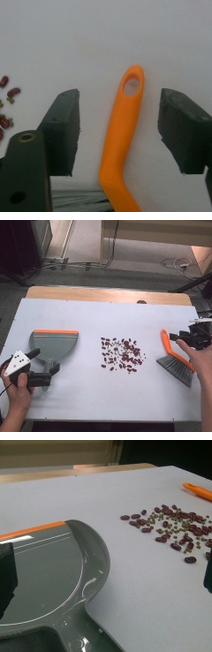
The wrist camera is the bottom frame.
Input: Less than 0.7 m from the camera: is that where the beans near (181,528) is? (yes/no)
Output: yes
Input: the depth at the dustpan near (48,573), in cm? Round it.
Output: About 19 cm from the camera.
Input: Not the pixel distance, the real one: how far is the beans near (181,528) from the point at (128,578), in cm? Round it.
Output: Around 16 cm, point to point.
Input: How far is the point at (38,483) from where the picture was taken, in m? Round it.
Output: That's 0.37 m.
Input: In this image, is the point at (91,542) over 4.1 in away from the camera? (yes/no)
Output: yes
